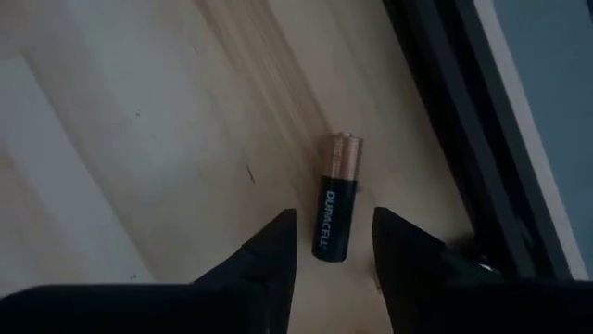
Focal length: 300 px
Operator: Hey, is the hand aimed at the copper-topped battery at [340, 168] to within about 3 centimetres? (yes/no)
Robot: yes
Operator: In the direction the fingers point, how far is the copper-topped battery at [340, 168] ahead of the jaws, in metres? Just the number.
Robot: 0.012
